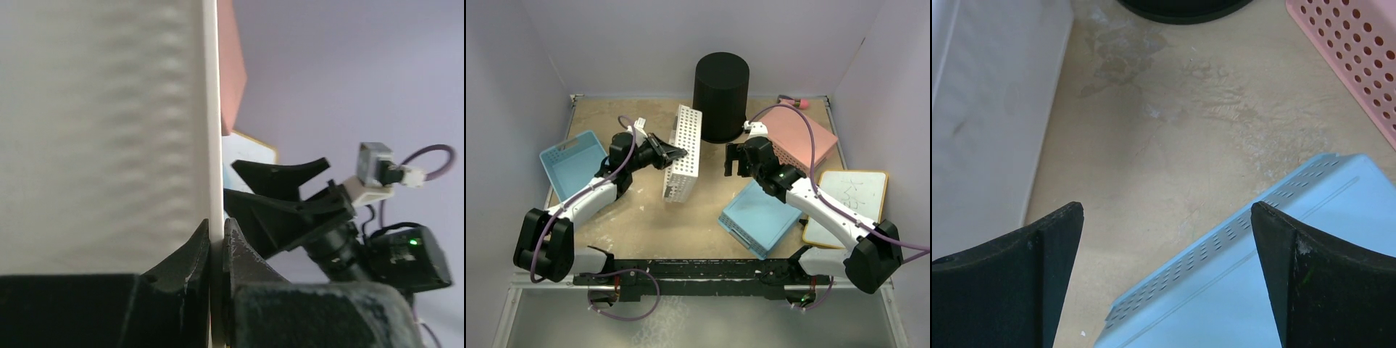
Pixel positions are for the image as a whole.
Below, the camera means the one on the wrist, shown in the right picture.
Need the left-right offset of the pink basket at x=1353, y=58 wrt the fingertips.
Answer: 17.5 centimetres to the right
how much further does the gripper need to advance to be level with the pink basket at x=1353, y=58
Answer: 17.2 centimetres
